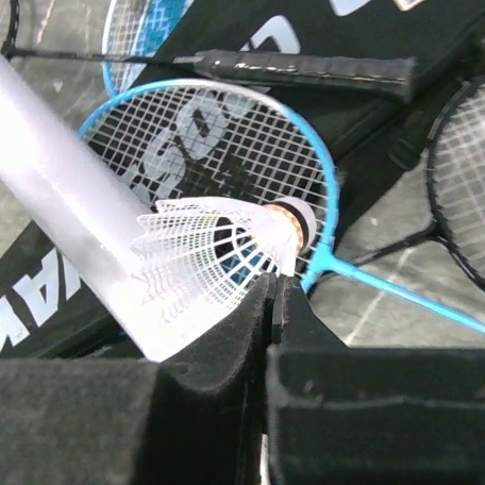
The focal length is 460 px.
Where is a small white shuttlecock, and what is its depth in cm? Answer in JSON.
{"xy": [213, 240], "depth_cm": 16.6}
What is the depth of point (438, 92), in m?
0.341
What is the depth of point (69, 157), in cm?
31.9
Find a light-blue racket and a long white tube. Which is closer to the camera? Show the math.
Light-blue racket: pixel (198, 138), depth ≈ 37.1 cm
Long white tube: pixel (79, 202), depth ≈ 30.8 cm
Comparison: 30.8 < 37.1
Closer: long white tube
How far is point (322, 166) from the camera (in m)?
0.336
